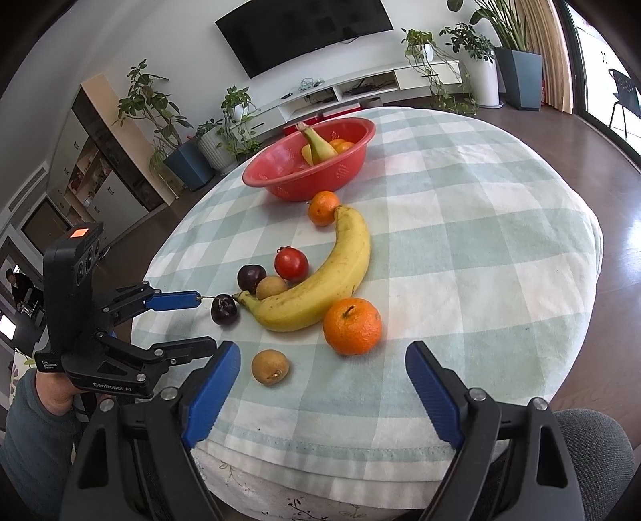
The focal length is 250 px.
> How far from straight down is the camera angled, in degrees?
48
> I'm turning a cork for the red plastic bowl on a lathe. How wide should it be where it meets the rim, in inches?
7
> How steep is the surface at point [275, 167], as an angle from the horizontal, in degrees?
64
